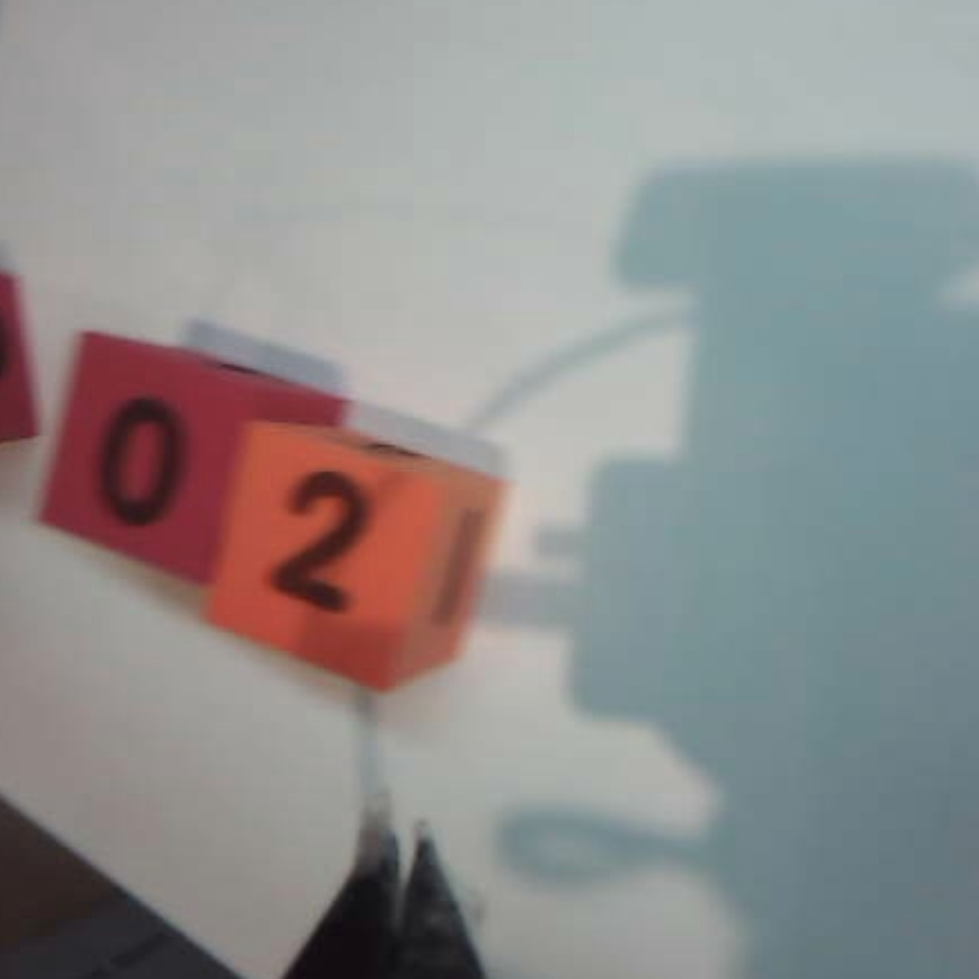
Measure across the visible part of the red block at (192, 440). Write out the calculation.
Actual span ≈ 5.1 cm
Opposite edges: (155, 564), (216, 363)
Span in the image = √((216 − 155)² + (564 − 363)²) = 210 px
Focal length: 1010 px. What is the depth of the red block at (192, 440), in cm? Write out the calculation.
Distance from the camera = focal length × actual span ÷ span in the image = 1010 × 5.1 ÷ 210 = 24.5 cm
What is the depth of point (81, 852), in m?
0.313
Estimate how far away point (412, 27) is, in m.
0.282
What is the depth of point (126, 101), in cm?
30.9
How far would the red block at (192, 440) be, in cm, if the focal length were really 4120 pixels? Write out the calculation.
Distance from the camera = focal length × actual span ÷ span in the image = 4120 × 5.1 ÷ 210 = 100.1 cm
